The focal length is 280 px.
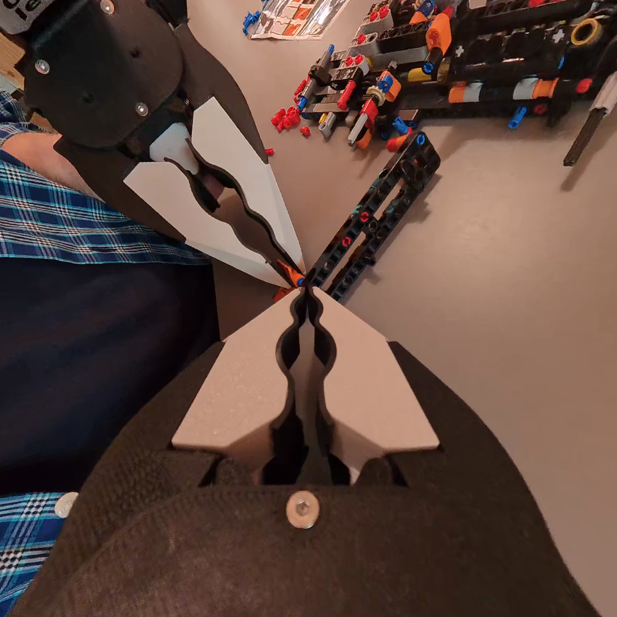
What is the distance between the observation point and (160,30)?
0.445ft

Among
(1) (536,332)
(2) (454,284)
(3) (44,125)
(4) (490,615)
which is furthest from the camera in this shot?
(3) (44,125)

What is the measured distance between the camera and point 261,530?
1.80 inches

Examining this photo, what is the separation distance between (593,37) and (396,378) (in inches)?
6.09

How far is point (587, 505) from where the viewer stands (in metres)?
0.092

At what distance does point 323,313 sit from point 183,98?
0.138m

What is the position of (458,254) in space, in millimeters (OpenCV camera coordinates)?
(76, -27, 143)

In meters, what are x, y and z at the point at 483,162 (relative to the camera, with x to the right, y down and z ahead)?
(0.094, -0.077, 0.152)

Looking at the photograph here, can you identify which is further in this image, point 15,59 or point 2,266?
point 15,59

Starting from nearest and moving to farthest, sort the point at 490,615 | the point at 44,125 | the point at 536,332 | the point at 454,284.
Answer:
the point at 490,615
the point at 536,332
the point at 454,284
the point at 44,125

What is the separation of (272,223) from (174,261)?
0.408ft

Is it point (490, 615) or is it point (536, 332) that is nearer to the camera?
point (490, 615)

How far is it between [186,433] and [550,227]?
16.2cm

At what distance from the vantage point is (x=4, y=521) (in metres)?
0.121

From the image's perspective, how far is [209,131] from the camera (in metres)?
0.148

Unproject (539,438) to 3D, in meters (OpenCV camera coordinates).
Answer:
(0.086, 0.049, 0.104)

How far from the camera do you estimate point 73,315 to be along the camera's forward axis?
173mm

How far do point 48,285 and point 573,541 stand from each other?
27.2 centimetres

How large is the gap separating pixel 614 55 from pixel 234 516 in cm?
21.1

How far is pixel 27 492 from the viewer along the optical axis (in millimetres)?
132

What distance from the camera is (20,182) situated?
0.589 feet

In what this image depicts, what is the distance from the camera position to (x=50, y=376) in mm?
154
